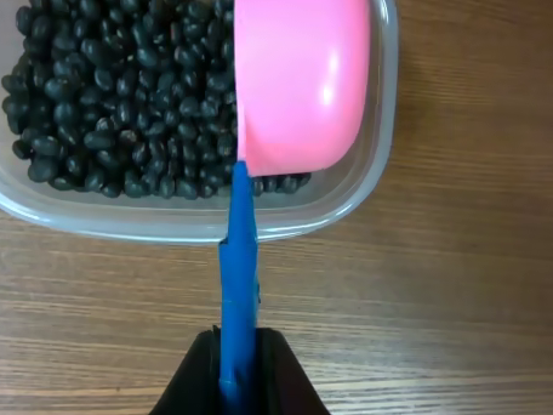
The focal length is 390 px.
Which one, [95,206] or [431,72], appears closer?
[95,206]

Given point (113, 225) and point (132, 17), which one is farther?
point (132, 17)

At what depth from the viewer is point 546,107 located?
26.6 cm

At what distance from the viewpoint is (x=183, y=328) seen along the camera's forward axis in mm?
219

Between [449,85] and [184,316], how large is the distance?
208 millimetres

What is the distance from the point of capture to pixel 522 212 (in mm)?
268

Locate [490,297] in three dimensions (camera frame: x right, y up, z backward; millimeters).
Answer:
(139, -59, -268)

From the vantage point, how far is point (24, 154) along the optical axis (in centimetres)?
14.5

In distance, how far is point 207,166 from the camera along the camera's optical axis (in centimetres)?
18.0

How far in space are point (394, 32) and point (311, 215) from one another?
78 mm

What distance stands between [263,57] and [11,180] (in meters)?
0.10

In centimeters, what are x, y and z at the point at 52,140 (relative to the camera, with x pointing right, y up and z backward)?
(-8.9, 2.7, -14.9)

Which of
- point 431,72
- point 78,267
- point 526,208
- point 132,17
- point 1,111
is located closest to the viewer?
point 1,111

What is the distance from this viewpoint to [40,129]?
0.15 meters

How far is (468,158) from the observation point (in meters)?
0.26

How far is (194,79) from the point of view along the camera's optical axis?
0.17m

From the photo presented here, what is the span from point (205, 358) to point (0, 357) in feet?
0.61
